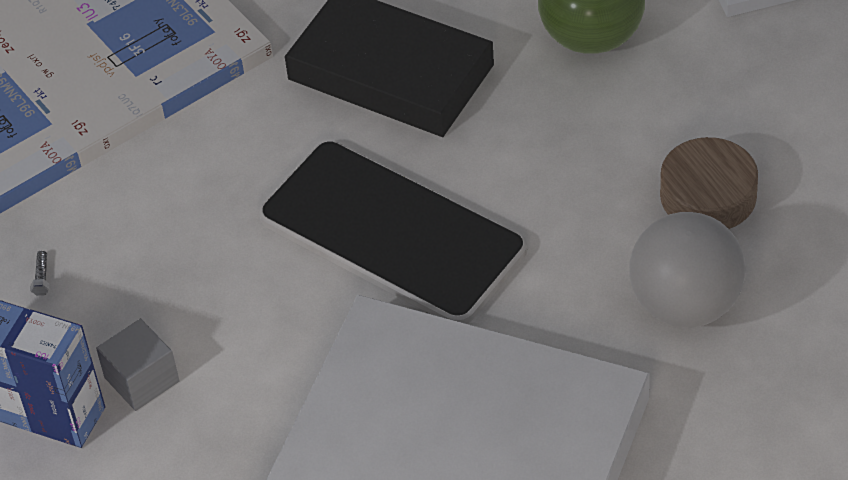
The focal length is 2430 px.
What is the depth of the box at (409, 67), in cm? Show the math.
Actual size ≈ 10.7 cm
Edge pixels: (306, 29), (474, 92)
Apparent size = √((474 − 306)² + (92 − 29)²) = 179 px
Depth = focal length × actual size / apparent size = 2430 × 10.7 / 179 = 145.3 cm
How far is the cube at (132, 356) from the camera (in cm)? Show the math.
Actual size ≈ 4.0 cm
Edge pixels: (117, 333), (158, 394)
Apparent size = √((158 − 117)² + (394 − 333)²) = 73 px
Depth = focal length × actual size / apparent size = 2430 × 4.0 / 73 = 133.2 cm
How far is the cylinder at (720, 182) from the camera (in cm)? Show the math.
Actual size ≈ 5.4 cm
Edge pixels: (661, 168), (756, 191)
Apparent size = √((756 − 661)² + (191 − 168)²) = 98 px
Depth = focal length × actual size / apparent size = 2430 × 5.4 / 98 = 133.9 cm
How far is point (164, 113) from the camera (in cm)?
142.1
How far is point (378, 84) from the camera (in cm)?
140.1
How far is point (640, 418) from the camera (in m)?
1.269
